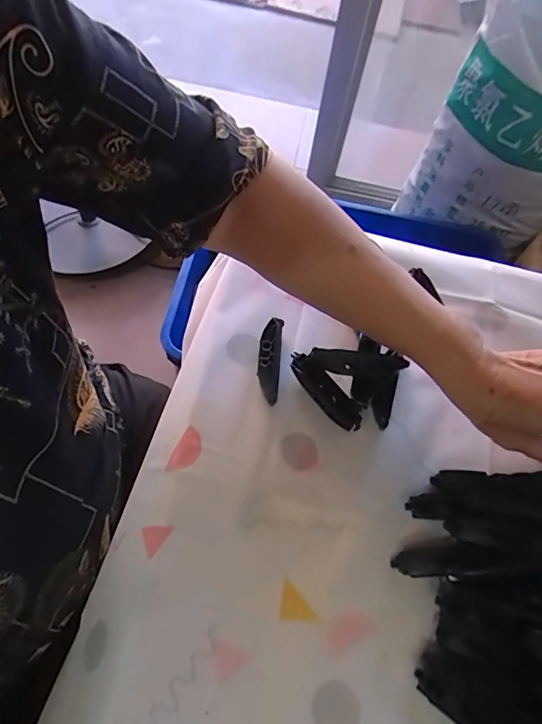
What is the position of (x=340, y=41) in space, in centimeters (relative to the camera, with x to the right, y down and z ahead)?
(14.7, -67.3, 95.3)

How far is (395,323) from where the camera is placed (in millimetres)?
333

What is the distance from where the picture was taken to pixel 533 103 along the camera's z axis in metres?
0.700

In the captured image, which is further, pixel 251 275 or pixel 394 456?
pixel 251 275

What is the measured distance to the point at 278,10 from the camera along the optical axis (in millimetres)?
1720

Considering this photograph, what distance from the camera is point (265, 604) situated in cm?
31.8

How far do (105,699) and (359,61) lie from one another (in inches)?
45.68

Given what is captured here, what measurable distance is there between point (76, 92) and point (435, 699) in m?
0.415

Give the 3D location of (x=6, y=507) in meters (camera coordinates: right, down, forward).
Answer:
(-0.160, 0.088, 0.274)

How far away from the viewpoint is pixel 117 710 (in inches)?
11.30

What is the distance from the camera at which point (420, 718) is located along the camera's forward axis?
11.61 inches

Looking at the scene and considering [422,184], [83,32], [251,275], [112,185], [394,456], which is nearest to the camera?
[83,32]

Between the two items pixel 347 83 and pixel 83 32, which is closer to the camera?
pixel 83 32

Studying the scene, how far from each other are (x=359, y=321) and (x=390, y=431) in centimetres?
10.0

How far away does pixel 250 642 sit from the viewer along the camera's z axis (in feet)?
1.010

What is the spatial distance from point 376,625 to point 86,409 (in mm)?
263

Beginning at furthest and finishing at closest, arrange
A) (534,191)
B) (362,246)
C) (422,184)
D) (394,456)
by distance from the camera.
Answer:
(422,184)
(534,191)
(394,456)
(362,246)

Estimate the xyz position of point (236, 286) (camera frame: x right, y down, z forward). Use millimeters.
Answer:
(-33, -71, 426)

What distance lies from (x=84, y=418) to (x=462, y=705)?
0.324 meters

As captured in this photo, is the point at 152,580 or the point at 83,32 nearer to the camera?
the point at 83,32

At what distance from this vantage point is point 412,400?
15.56 inches

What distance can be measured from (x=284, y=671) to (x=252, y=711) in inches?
1.18

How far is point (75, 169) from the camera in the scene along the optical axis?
26.1 cm
